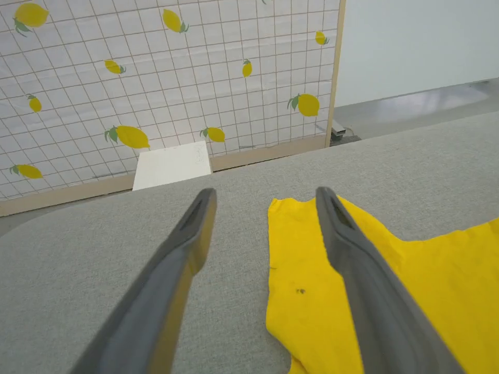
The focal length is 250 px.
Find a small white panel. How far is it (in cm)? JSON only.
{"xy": [172, 165], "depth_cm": 77.2}
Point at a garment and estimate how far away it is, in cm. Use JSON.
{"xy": [444, 290], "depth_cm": 20.5}
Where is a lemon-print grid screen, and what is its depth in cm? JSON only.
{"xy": [132, 77], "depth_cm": 68.2}
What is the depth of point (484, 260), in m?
0.221
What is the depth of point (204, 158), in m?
0.785
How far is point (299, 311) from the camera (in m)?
0.200
